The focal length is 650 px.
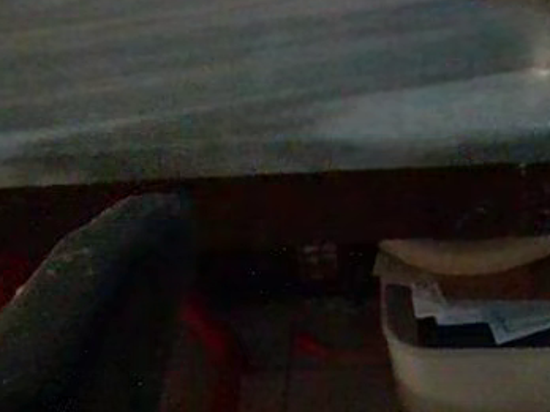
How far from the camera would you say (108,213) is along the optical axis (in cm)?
8.9

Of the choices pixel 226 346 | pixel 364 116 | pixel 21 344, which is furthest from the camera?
pixel 226 346

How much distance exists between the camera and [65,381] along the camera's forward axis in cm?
6.4

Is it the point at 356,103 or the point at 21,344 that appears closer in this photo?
the point at 21,344

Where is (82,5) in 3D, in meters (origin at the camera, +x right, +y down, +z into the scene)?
(-0.091, -0.096, 0.314)

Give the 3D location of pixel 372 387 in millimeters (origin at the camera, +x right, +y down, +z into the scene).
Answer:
(139, 259, 910)

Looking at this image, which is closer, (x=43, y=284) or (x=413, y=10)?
(x=43, y=284)

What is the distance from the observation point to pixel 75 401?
0.211ft

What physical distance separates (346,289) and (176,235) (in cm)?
94.4

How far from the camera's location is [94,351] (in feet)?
0.221

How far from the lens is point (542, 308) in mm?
682

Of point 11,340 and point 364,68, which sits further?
point 364,68

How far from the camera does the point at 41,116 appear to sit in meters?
0.254

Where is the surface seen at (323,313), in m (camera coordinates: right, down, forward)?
(0.076, 0.166, 0.997)

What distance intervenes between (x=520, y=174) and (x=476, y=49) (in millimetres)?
55

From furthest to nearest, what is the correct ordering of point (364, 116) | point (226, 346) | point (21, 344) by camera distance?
1. point (226, 346)
2. point (364, 116)
3. point (21, 344)

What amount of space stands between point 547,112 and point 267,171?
0.097 meters

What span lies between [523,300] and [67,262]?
68.7cm

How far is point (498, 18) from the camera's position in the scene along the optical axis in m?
0.247

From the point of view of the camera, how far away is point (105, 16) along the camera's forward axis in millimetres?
303

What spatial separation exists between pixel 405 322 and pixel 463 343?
2.81 inches

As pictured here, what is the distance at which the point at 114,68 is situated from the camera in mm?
269

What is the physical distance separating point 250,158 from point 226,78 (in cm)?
4.1
